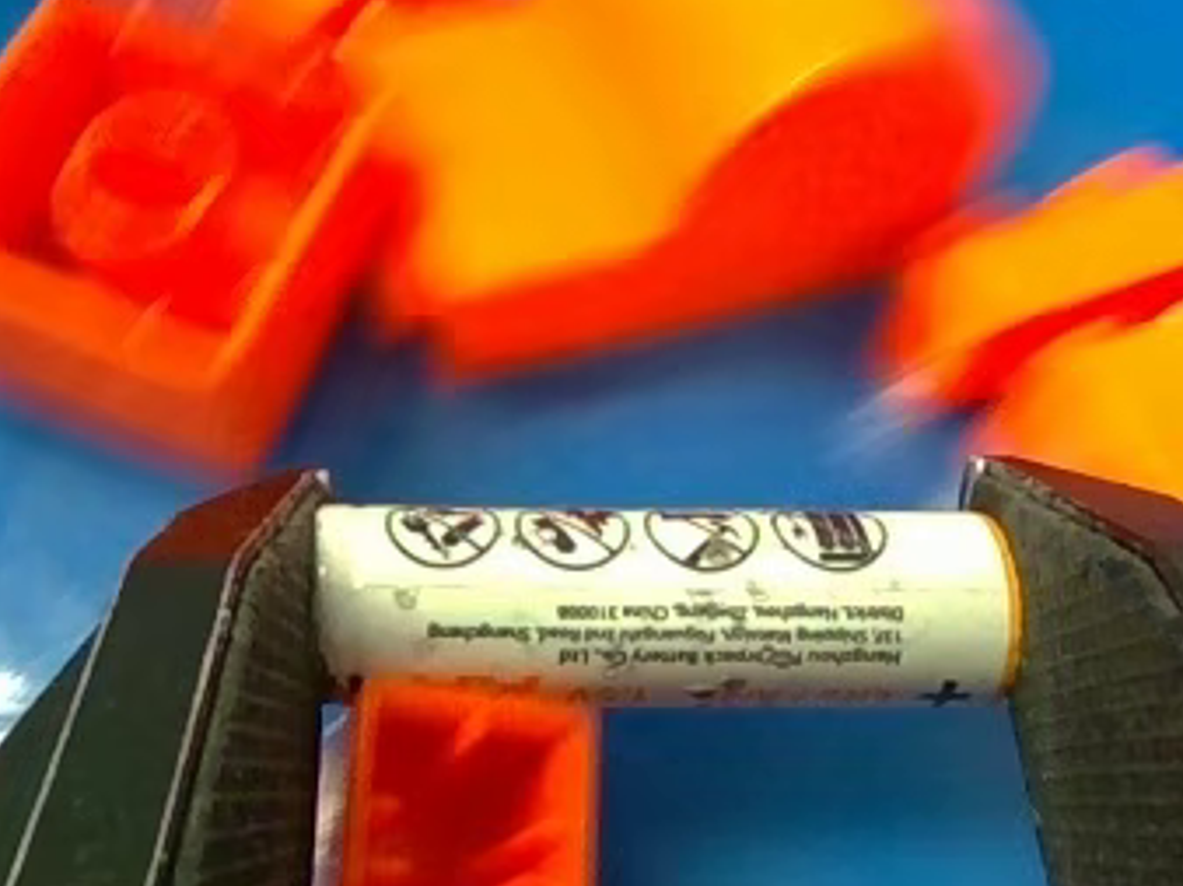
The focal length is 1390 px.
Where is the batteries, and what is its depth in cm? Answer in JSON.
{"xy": [659, 600], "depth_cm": 9.7}
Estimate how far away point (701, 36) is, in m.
0.121
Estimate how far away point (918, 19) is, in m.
0.115
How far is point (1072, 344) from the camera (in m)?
0.119
